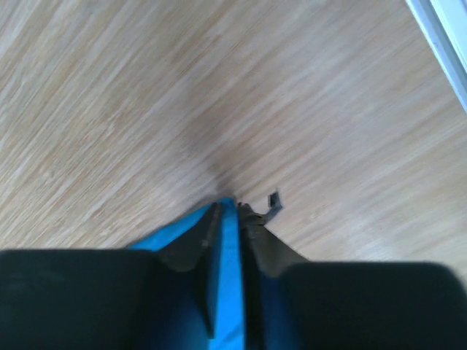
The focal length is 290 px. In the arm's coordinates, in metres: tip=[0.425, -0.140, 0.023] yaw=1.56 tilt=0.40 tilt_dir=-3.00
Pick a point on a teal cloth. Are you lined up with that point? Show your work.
Teal cloth: pixel (228, 248)
Spot straight below the gripper: (230, 201)
Offset right in the picture ≈ -0.001 m
Offset up in the picture ≈ -0.031 m
Picture right, in the arm's axes = (cos(yaw), sin(yaw)) = (cos(1.56), sin(1.56)) = (0.011, 1.000)
Picture up, in the arm's axes = (-sin(yaw), cos(yaw)) = (-1.000, 0.011)
Move = offset right · picture right + offset up · picture up = -0.001 · (0.011, 1.000) + (-0.031) · (-1.000, 0.011) = (0.031, -0.001) m
Target = tip + move = (0.425, -0.140) + (0.031, -0.001) = (0.456, -0.141) m
Length of the move = √(0.031² + (-0.001)²) = 0.031 m
Lined up (within 0.02 m)? 0.031 ≥ 0.02, so no
